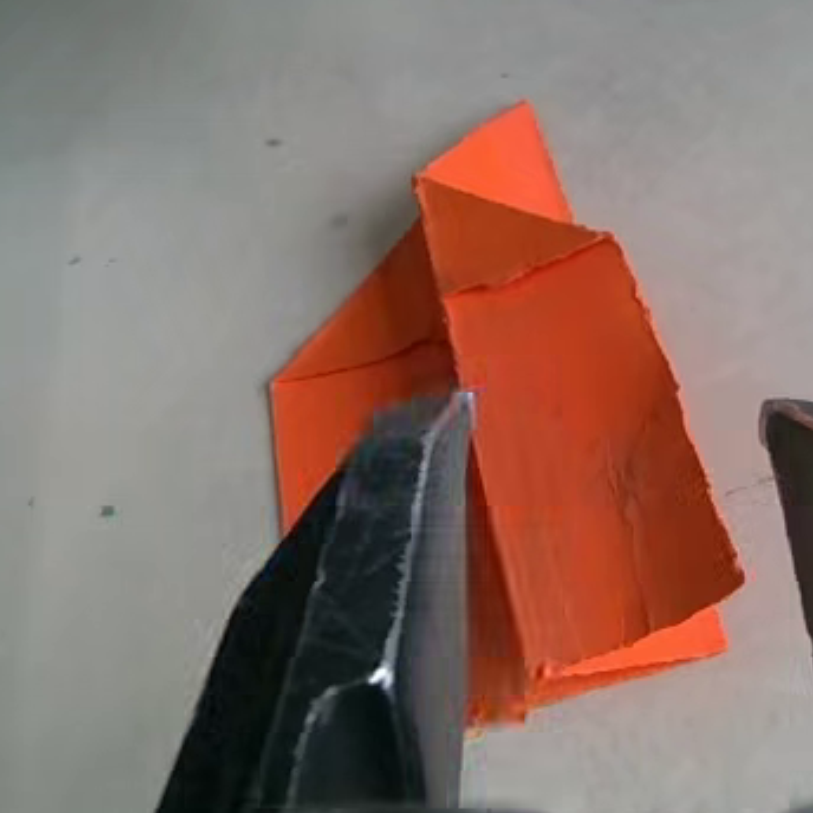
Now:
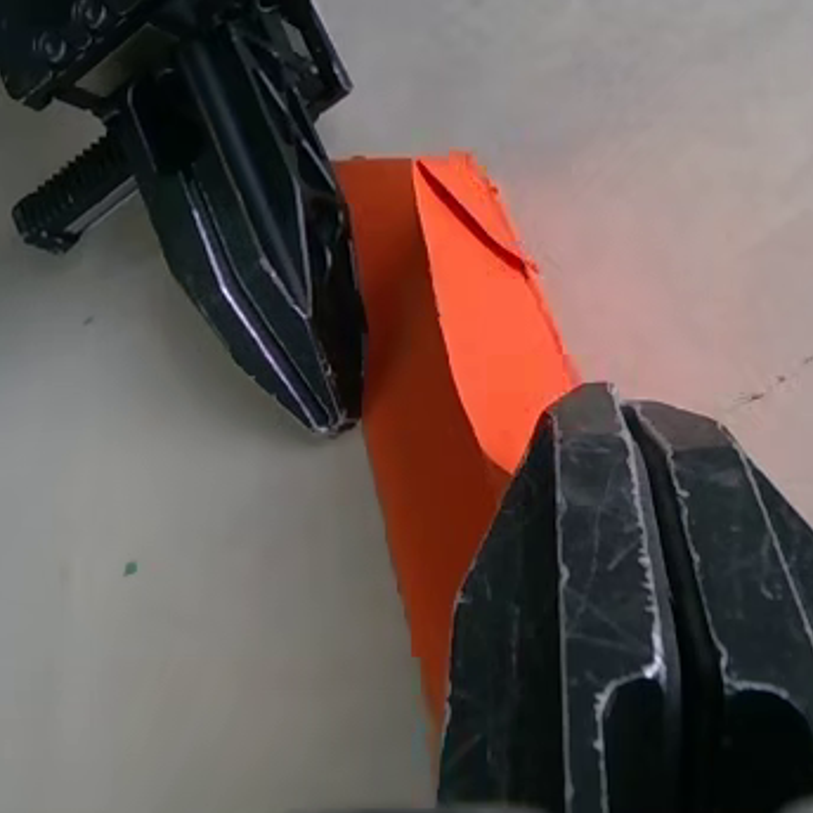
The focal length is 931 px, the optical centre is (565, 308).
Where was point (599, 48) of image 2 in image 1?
[641, 167]
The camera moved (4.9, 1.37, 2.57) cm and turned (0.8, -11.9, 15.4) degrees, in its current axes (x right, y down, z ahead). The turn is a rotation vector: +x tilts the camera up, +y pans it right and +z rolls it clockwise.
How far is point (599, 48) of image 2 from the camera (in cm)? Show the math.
Same point in image 1: (641, 167)
Lens distortion: small
Without the rotation = (641, 167) rotated by (-0.8, 11.9, -15.4) degrees = (798, 133)
Parallax in x = 798 − 599 = 199 px
Pixels from centre = 798 − 565 = 233 px
Depth = (focal length × move right − pixels from centre × move ahead) / parallax = (931 × 4.9 − 233 × 2.57) / 199 = (4561.9 − 598.81) / 199 = 3963.09 / 199 = 19.9 cm
